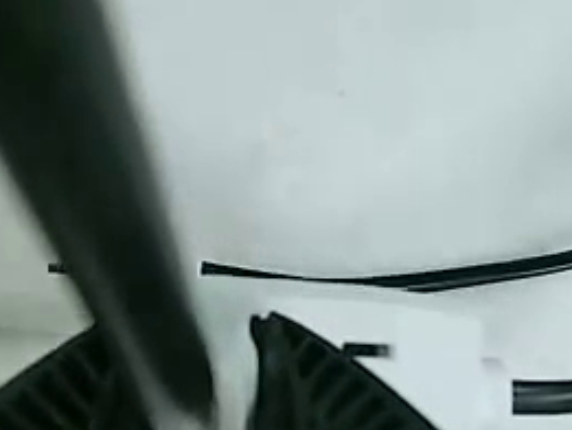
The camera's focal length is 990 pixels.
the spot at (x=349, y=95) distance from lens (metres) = 0.23
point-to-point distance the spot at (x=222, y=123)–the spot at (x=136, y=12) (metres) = 0.03
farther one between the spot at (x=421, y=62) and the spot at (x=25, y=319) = spot at (x=421, y=62)
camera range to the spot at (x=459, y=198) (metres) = 0.23
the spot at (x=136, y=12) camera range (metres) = 0.23
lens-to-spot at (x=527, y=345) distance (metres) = 0.22
